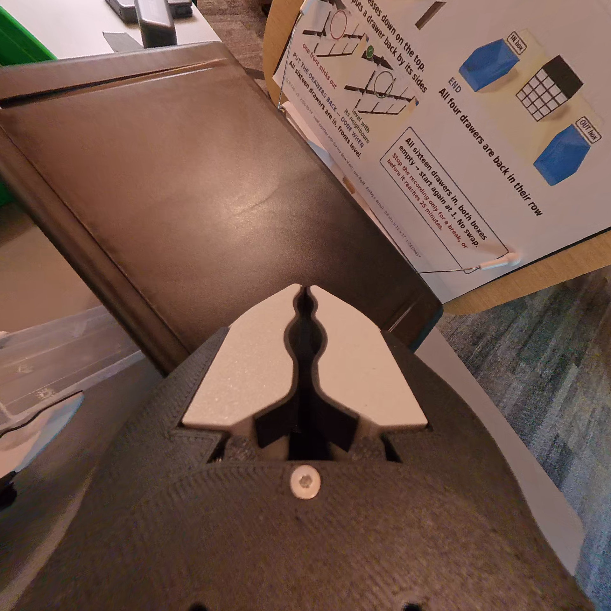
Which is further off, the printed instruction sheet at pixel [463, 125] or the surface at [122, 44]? The surface at [122, 44].
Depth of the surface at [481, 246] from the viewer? 0.207 metres.
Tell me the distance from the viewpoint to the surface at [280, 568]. 0.040 metres.
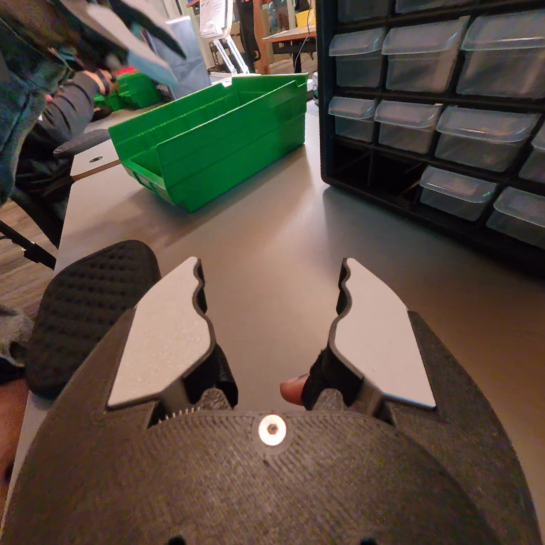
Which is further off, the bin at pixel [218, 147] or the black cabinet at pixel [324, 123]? The bin.
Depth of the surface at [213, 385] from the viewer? 0.077 metres.
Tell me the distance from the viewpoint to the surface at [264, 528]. 0.038 metres.
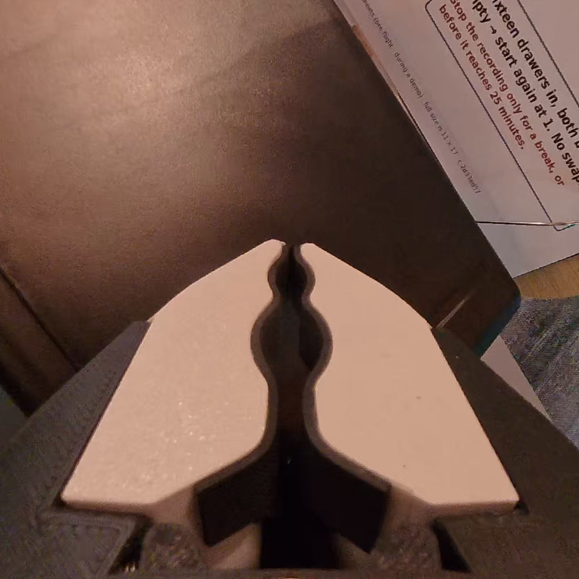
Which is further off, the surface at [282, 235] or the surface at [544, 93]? The surface at [544, 93].
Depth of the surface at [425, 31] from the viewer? 0.228 metres.
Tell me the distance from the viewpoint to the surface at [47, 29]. 0.130 metres.
